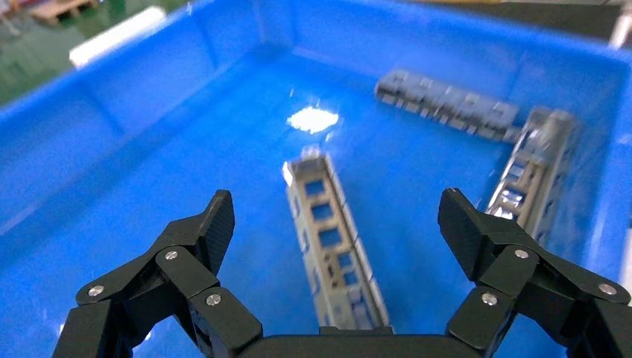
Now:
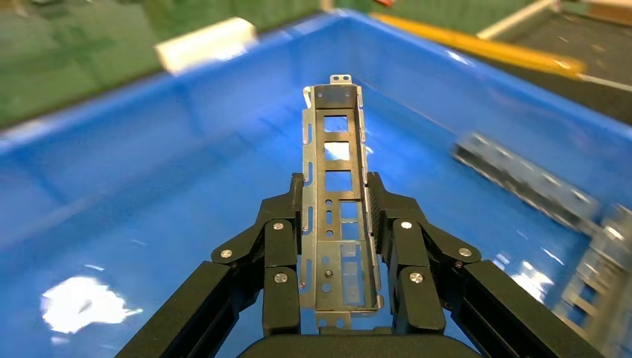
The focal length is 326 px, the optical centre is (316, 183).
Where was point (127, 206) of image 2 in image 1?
[61, 213]
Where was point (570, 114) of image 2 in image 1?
[467, 30]
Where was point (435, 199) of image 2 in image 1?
[365, 141]
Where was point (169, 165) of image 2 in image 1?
[99, 166]
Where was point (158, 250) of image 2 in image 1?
[98, 247]
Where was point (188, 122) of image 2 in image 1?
[107, 119]
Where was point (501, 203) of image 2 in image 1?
[429, 131]
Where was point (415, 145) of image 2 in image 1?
[341, 96]
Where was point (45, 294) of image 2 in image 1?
out of view
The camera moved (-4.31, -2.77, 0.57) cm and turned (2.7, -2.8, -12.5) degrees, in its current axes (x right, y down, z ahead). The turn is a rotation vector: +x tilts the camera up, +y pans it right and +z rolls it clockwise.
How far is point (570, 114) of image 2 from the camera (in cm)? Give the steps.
In image 1: (467, 30)
Lens distortion: small
Corrected for the turn = (467, 30) rotated by (-2.7, 2.8, 12.5) degrees = (512, 82)
Shift in x = 512 - 570 = -58 px
Pixels from centre = 512 - 316 = 196 px
Depth = (focal length × move right - pixels from centre × move ahead) / shift = (326 × (-4.31) - 196 × 0.57) / (-58) = (-1405.06 - 111.72) / (-58) = -1516.78 / (-58) = 26.2 cm
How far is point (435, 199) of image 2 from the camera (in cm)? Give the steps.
In image 1: (365, 141)
Lens distortion: small
Corrected for the turn = (365, 141) rotated by (-2.7, 2.8, 12.5) degrees = (387, 169)
Shift in x = 387 - 435 = -48 px
Pixels from centre = 387 - 316 = 71 px
Depth = (focal length × move right - pixels from centre × move ahead) / shift = (326 × (-4.31) - 71 × 0.57) / (-48) = (-1405.06 - 40.47) / (-48) = -1445.53 / (-48) = 30.1 cm
